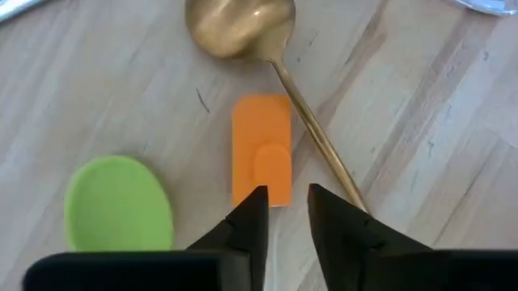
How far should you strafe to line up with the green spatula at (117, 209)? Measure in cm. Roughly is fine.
Maybe 8 cm left.
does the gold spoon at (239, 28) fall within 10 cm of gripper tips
Yep
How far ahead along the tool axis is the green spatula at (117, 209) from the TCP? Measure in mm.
Close to 7 mm.
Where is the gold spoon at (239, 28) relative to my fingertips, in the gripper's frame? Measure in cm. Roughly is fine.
It's 2 cm left, 7 cm up and 4 cm forward in the gripper's frame.
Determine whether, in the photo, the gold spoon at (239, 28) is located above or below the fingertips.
In the photo, the gold spoon at (239, 28) is above the fingertips.
